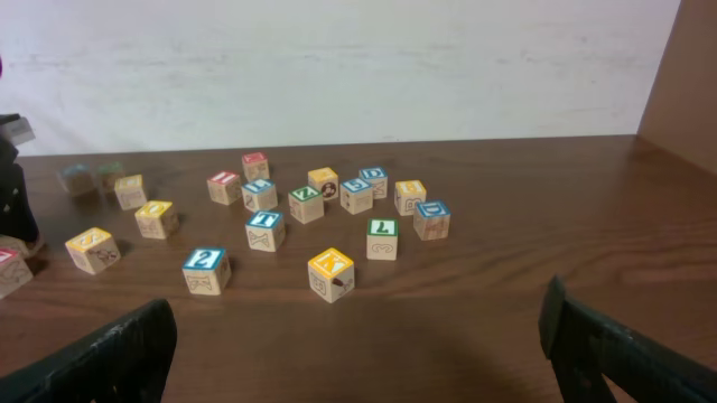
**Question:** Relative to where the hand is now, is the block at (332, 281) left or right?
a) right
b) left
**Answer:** b

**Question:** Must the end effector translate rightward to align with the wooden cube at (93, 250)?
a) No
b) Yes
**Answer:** a

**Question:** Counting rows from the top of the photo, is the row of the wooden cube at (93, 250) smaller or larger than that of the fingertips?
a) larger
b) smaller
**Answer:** b

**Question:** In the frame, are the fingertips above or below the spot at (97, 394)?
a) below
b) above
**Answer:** b

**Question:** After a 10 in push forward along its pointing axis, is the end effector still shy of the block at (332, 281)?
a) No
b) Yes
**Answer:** a

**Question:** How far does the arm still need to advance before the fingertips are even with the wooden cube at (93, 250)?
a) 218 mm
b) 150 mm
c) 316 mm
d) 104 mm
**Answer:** a

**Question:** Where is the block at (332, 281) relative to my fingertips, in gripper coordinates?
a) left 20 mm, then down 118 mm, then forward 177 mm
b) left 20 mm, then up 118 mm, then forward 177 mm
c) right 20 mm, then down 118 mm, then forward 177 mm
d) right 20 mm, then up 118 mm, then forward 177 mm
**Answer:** a

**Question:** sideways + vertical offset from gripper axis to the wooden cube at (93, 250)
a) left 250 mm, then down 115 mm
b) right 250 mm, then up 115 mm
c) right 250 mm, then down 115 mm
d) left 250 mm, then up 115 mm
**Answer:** a

